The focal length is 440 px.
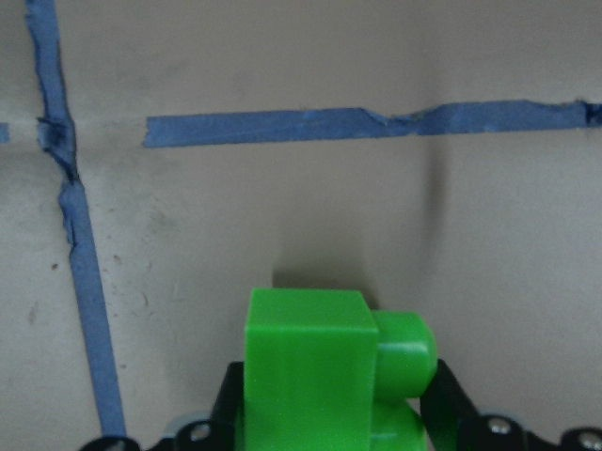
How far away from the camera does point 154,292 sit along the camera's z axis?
0.164m

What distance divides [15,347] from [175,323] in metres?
0.065

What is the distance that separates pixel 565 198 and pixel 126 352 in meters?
0.173

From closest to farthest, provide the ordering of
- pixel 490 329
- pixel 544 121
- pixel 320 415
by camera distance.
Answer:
1. pixel 320 415
2. pixel 544 121
3. pixel 490 329

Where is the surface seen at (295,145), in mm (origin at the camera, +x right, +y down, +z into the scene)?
(-2, -27, 149)

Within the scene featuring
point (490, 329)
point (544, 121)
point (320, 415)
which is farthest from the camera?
point (490, 329)

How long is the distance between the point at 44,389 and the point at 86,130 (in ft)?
0.351

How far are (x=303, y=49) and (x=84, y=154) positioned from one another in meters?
0.083

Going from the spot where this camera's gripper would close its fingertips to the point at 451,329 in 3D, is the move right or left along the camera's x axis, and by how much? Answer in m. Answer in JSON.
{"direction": "right", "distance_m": 0.045}

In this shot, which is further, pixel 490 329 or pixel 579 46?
pixel 490 329

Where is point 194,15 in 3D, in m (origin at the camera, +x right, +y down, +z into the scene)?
(-0.034, -0.067, 0.138)

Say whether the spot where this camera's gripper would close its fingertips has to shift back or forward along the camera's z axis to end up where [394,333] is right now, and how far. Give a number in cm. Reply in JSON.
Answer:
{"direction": "back", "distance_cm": 2.7}

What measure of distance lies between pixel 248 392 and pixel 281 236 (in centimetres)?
5.6

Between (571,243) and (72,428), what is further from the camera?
(72,428)

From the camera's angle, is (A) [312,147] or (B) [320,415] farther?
(A) [312,147]

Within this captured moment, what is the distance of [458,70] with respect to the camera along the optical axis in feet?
0.469

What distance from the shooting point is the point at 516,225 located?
0.157 m

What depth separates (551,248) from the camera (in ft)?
0.523

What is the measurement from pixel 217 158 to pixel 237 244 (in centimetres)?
3.2

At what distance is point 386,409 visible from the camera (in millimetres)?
137

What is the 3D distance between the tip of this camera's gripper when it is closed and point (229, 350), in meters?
0.042

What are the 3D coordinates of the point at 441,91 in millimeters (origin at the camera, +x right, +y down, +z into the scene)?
(46, -44, 145)

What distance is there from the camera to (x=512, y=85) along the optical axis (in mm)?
144

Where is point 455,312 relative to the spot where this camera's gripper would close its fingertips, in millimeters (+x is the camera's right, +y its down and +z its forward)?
(46, -25, 6)

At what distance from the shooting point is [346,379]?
0.400ft

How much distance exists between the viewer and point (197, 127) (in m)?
0.148

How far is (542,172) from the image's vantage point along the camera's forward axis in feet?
0.498
